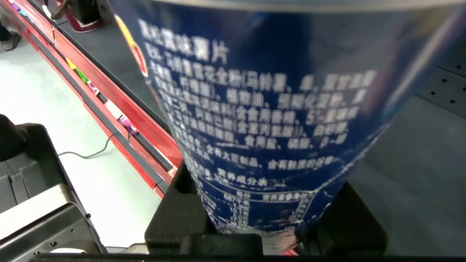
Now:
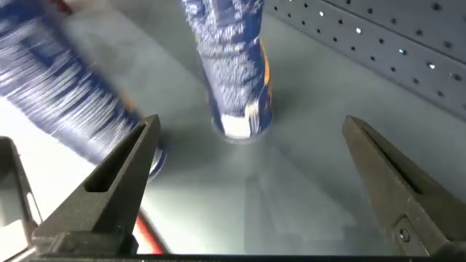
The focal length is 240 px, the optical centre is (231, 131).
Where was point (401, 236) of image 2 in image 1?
on the gripper
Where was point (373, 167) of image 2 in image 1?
on the gripper
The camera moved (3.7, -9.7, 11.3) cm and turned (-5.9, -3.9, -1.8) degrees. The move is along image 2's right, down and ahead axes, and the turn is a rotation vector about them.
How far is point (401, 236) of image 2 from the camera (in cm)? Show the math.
In image 1: it moves with the camera, so can't triangulate
Depth by eye ~ 8.0 cm
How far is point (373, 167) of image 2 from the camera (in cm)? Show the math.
In image 1: it moves with the camera, so can't triangulate
Depth by eye ~ 9.6 cm
